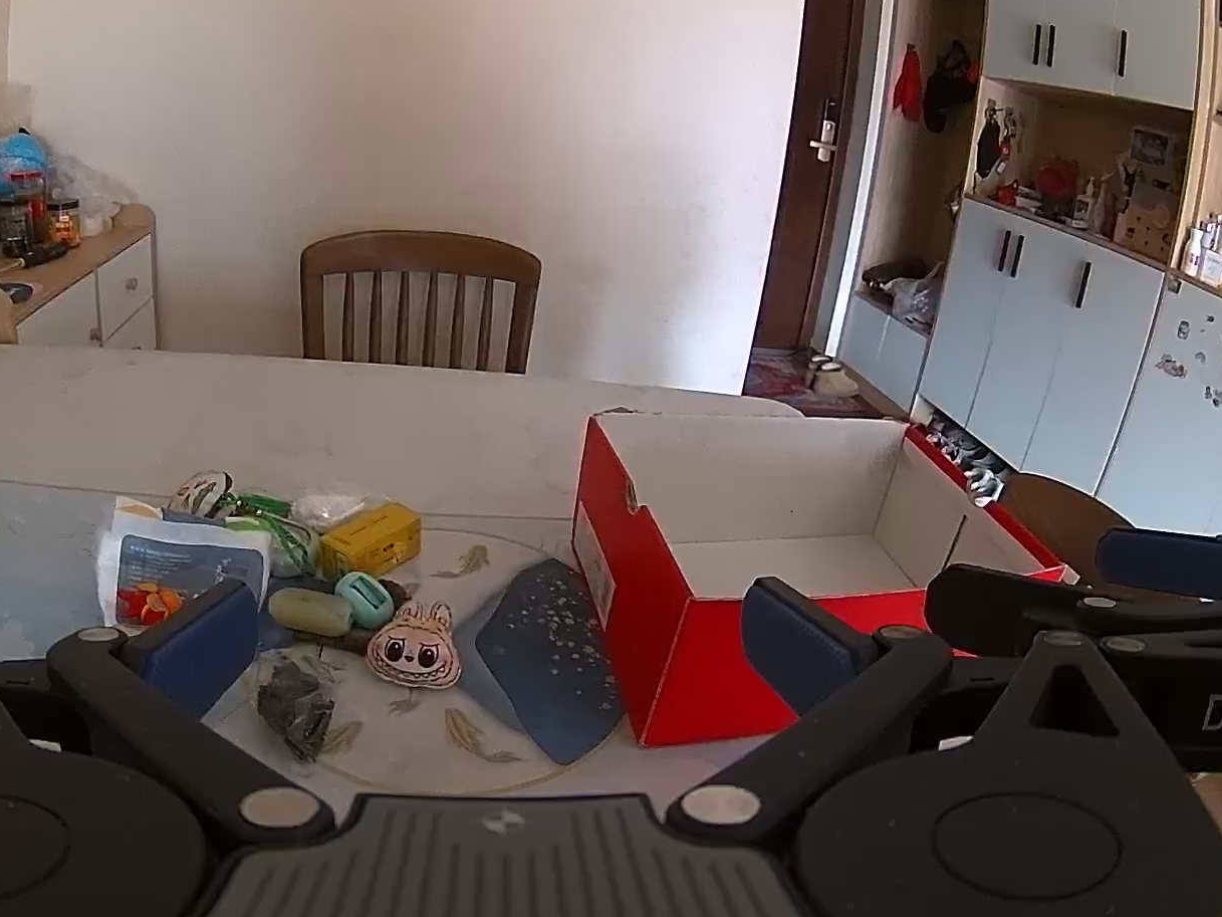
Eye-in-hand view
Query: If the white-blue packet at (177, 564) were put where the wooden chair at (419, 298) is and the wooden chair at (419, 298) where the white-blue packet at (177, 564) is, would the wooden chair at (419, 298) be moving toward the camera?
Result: yes
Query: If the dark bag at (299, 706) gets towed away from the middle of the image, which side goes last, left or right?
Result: right
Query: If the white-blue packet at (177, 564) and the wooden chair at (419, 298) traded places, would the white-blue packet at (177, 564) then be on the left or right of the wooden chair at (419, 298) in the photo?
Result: right
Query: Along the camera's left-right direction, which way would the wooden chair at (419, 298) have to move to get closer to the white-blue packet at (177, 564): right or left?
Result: left
